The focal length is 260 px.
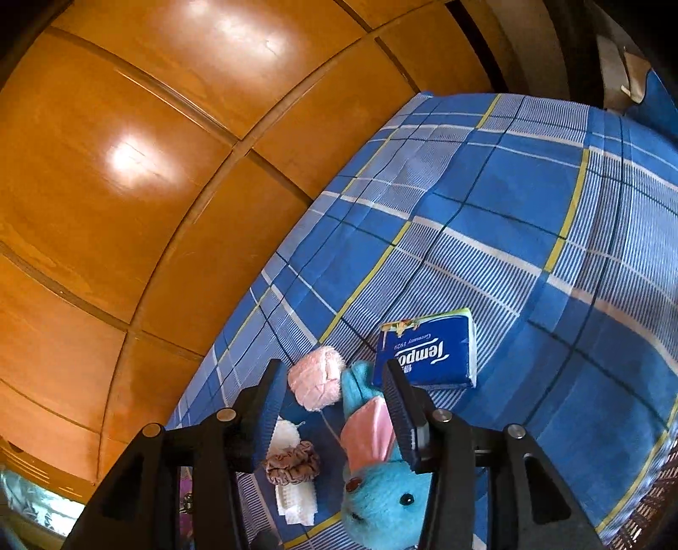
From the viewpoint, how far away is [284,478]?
0.185 meters

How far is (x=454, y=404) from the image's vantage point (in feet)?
0.517

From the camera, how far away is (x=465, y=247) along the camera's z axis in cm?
20.9

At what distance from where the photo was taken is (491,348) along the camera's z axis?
15.8 cm

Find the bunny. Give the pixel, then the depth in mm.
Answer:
(382, 499), 104 mm

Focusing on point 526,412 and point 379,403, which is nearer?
point 526,412

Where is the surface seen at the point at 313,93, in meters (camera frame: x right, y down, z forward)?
(-0.035, -0.362, 0.362)

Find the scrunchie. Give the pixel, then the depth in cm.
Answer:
[293, 466], 19.1 cm

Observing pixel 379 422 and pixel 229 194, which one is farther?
pixel 229 194

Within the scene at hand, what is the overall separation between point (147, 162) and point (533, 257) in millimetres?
501

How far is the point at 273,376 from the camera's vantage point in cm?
10.1

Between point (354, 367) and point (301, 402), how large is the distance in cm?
6.0

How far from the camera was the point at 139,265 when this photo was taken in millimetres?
352

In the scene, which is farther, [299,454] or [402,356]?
[299,454]

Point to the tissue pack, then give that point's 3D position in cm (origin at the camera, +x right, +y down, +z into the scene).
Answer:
(428,351), at (6.4, 3.8, 16.4)

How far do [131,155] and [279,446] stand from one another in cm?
44.8

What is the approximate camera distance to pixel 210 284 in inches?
17.13

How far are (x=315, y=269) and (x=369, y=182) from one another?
0.152m

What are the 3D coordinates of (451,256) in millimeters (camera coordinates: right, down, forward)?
(106, -35, 214)

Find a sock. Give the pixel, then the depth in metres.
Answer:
[316,379], 0.208 metres

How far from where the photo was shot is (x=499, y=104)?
0.791 feet
